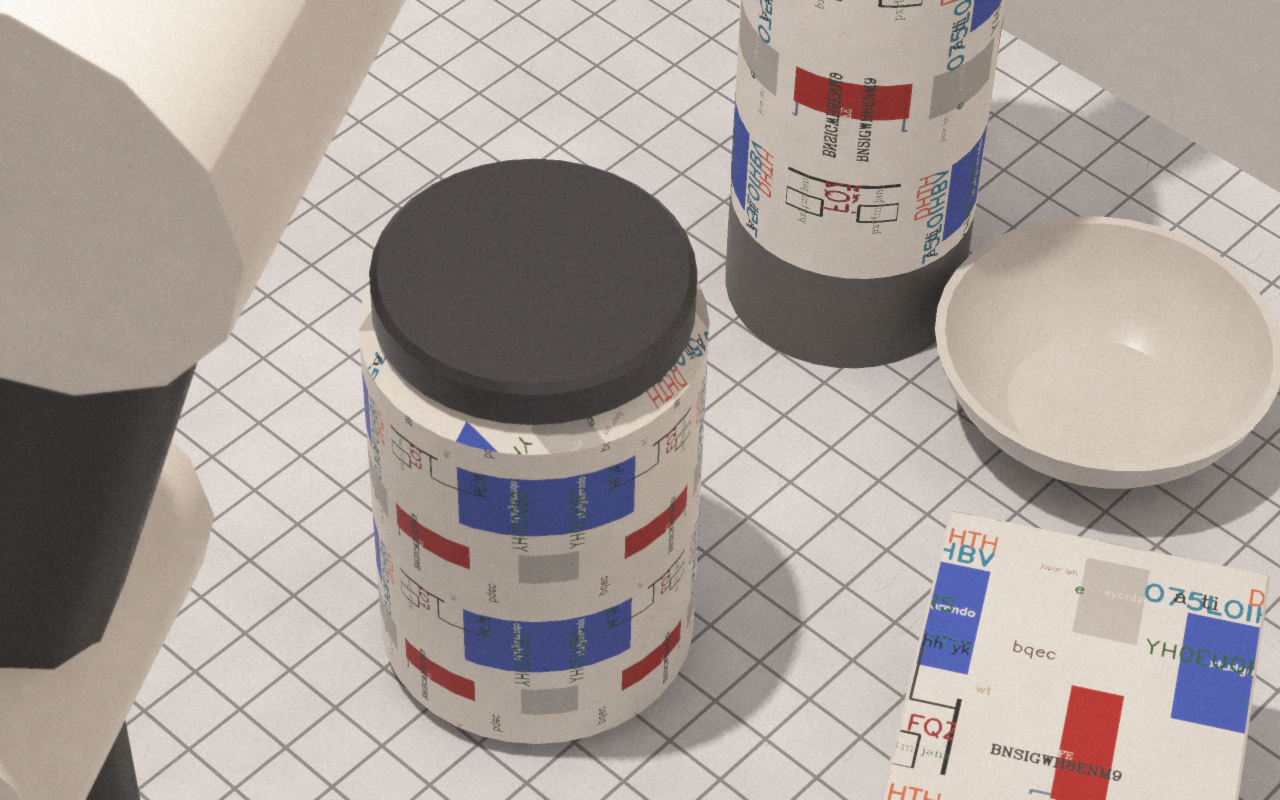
nearer to lens (the bowl near 1107,350 / the jar near 535,446) - The jar.
true distance the jar near 535,446 to the surface at 158,244 - 29.3 cm.
the surface at 1165,729 distance from lens - 75.3 cm.
the surface at 401,197 camera range - 96.9 cm.
the surface at 158,244 depth estimate - 44.1 cm.
